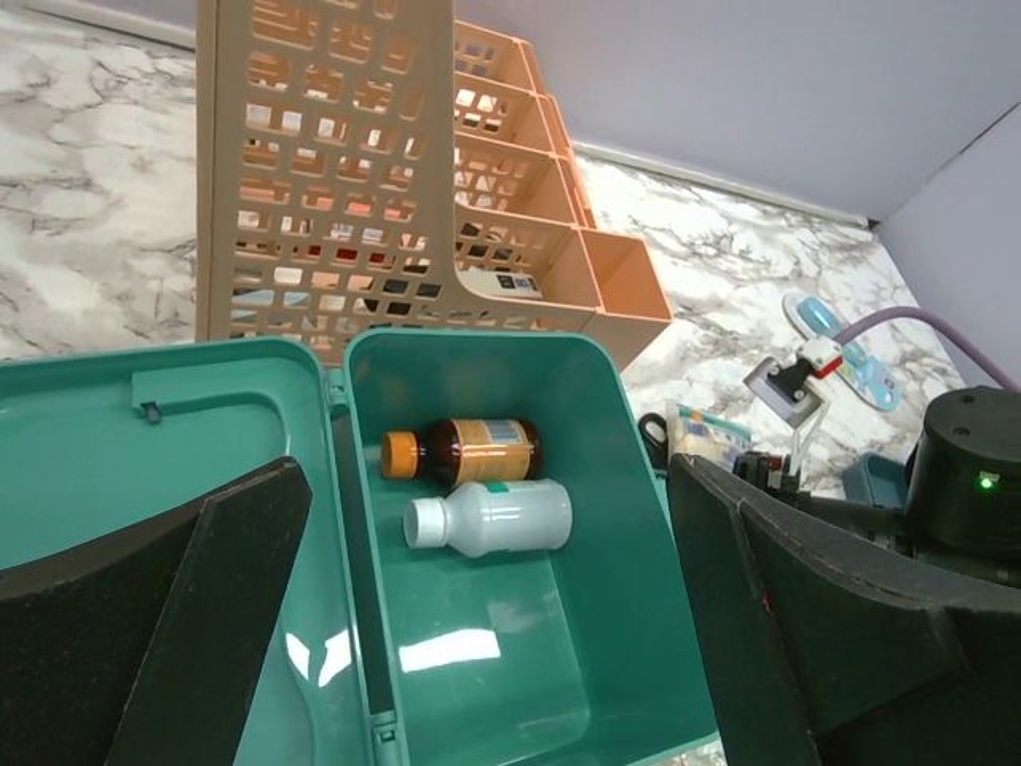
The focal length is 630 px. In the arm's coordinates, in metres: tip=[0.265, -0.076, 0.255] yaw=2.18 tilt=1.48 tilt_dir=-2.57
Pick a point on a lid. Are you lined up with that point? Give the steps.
Lid: pixel (147, 430)
Where the gripper would land if lowered vertically: (373, 602)
Offset right in the image ≈ -0.103 m
Offset up in the image ≈ 0.073 m
Image right, in the arm's axes = (cos(yaw), sin(yaw)) = (cos(2.18), sin(2.18)) = (-0.572, 0.820)
Image up, in the arm's axes = (-sin(yaw), cos(yaw)) = (-0.820, -0.572)
Move = offset right × image right + offset up × image up = -0.103 × (-0.572, 0.820) + 0.073 × (-0.820, -0.572) = (-0.001, -0.126) m
Goal = tip + move = (0.265, -0.076) + (-0.001, -0.126) = (0.264, -0.202) m
Distance to move = √((-0.001)² + (-0.126)²) = 0.126 m
Lined up (within 0.02 m)? 0.126 ≥ 0.02, so no
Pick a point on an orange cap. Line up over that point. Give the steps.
Orange cap: pixel (399, 461)
Where the gripper would land if lowered vertically: (373, 602)
Offset right in the image ≈ 0.022 m
Offset up in the image ≈ 0.108 m
Image right, in the arm's axes = (cos(yaw), sin(yaw)) = (cos(2.18), sin(2.18)) = (-0.572, 0.820)
Image up, in the arm's axes = (-sin(yaw), cos(yaw)) = (-0.820, -0.572)
Move = offset right × image right + offset up × image up = 0.022 × (-0.572, 0.820) + 0.108 × (-0.820, -0.572) = (-0.101, -0.044) m
Goal = tip + move = (0.265, -0.076) + (-0.101, -0.044) = (0.164, -0.120) m
Distance to move = √((-0.101)² + (-0.044)²) = 0.110 m
Lined up before moving (within 0.02 m)? 0.110 ≥ 0.02, so no
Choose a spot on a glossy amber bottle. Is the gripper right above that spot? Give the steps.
Glossy amber bottle: pixel (455, 454)
Where the gripper would land if lowered vertically: (373, 602)
Offset right in the image ≈ 0.054 m
Offset up in the image ≈ 0.116 m
Image right, in the arm's axes = (cos(yaw), sin(yaw)) = (cos(2.18), sin(2.18)) = (-0.572, 0.820)
Image up, in the arm's axes = (-sin(yaw), cos(yaw)) = (-0.820, -0.572)
Move = offset right × image right + offset up × image up = 0.054 × (-0.572, 0.820) + 0.116 × (-0.820, -0.572) = (-0.126, -0.022) m
Goal = tip + move = (0.265, -0.076) + (-0.126, -0.022) = (0.139, -0.098) m
Distance to move = √((-0.126)² + (-0.022)²) = 0.128 m
Lined up (within 0.02 m)? 0.128 ≥ 0.02, so no
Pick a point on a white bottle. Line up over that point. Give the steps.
White bottle: pixel (501, 514)
Where the gripper would land if lowered vertically: (373, 602)
Offset right in the image ≈ 0.084 m
Offset up in the image ≈ 0.080 m
Image right, in the arm's axes = (cos(yaw), sin(yaw)) = (cos(2.18), sin(2.18)) = (-0.572, 0.820)
Image up, in the arm's axes = (-sin(yaw), cos(yaw)) = (-0.820, -0.572)
Move = offset right × image right + offset up × image up = 0.084 × (-0.572, 0.820) + 0.080 × (-0.820, -0.572) = (-0.114, 0.023) m
Goal = tip + move = (0.265, -0.076) + (-0.114, 0.023) = (0.151, -0.053) m
Distance to move = √((-0.114)² + 0.023²) = 0.116 m
Lined up before moving (within 0.02 m)? 0.116 ≥ 0.02, so no
